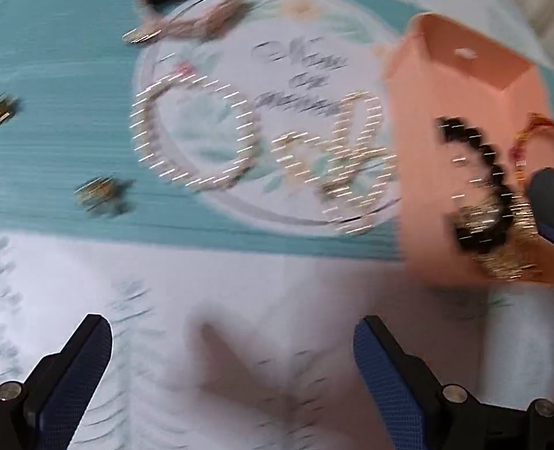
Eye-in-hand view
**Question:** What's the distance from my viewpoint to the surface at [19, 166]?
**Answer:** about 166 mm

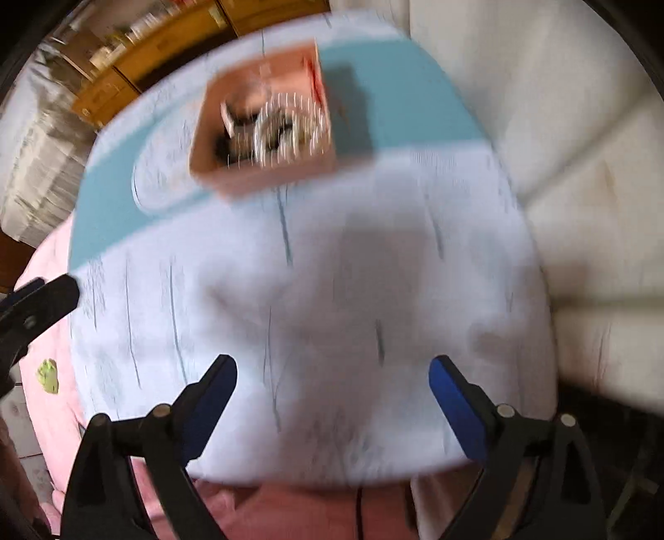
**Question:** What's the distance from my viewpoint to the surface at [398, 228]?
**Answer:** about 191 mm

